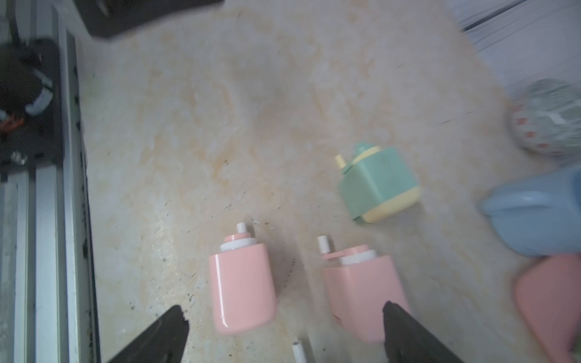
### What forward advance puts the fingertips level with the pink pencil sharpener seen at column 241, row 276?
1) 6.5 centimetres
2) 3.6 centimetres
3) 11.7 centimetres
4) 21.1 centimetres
1

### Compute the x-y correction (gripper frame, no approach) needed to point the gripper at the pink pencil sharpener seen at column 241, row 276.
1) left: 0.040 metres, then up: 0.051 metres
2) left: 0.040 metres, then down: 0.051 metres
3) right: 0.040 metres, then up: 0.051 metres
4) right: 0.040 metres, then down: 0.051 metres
2

